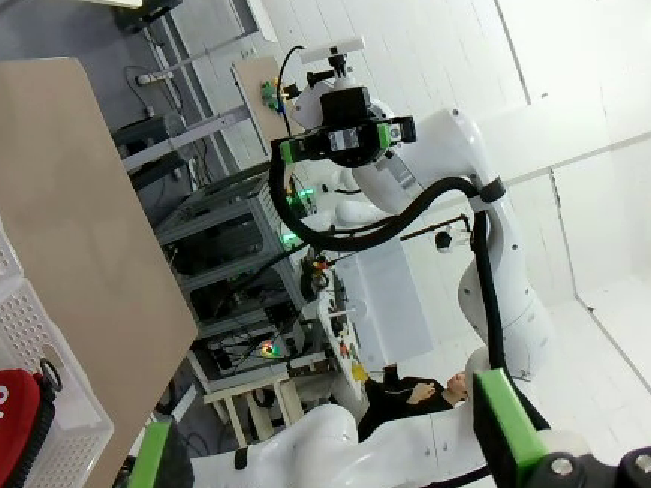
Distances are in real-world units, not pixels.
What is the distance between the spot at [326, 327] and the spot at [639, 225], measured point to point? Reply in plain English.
The distance from the spot at [326, 327] to the spot at [639, 225] is 116.1 in.
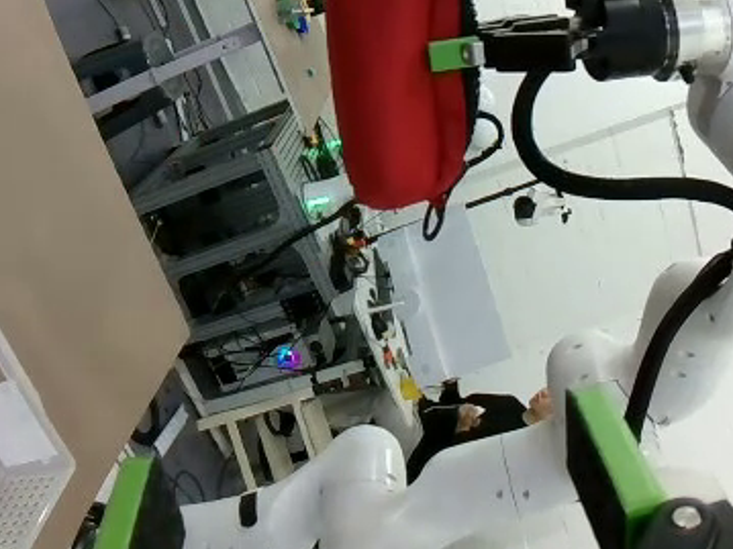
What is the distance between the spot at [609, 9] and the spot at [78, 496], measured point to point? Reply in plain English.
The distance from the spot at [609, 9] to the spot at [78, 496] is 26.4 in.
